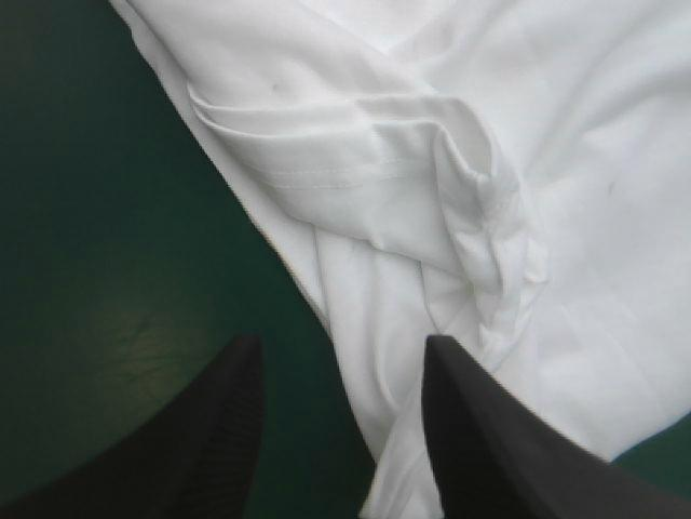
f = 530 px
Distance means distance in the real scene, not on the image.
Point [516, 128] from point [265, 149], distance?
It comes to 9.3 cm.

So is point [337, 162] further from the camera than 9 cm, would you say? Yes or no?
Yes.

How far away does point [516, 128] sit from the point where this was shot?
Around 19.8 cm.

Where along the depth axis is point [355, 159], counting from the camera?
Depth: 18.9 cm.

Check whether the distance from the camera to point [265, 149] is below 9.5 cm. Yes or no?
No.

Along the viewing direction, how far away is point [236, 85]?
18.4 cm, roughly.

